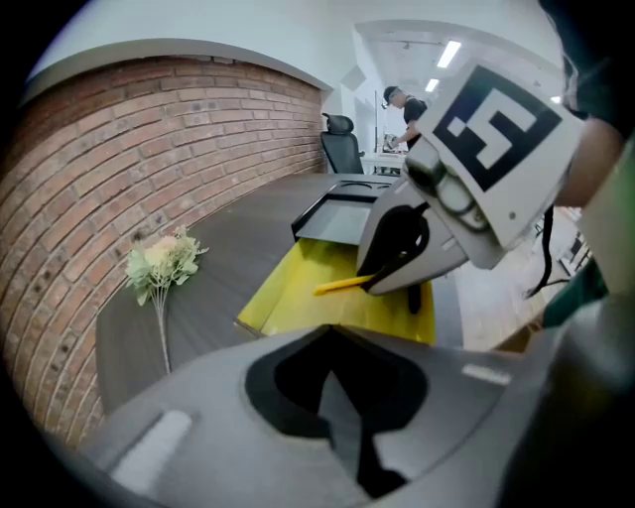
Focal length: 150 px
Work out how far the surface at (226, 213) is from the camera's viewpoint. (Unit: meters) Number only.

0.515

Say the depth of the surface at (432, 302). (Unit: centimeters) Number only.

13.0

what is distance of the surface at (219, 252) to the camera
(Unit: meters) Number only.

0.325

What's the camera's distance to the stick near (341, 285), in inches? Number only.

5.8

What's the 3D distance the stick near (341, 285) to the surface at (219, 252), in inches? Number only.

12.7

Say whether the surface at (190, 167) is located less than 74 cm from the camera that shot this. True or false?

true

